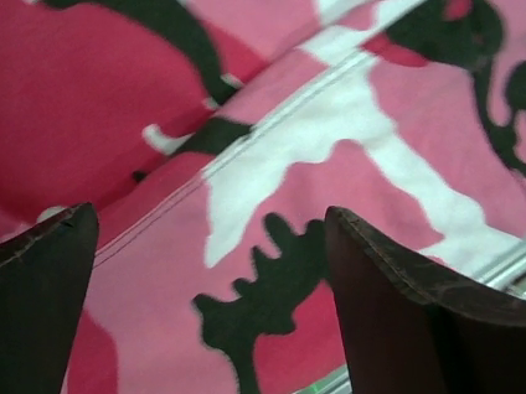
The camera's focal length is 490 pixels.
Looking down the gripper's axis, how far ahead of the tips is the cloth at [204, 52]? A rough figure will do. 0.10 m from the fingertips.
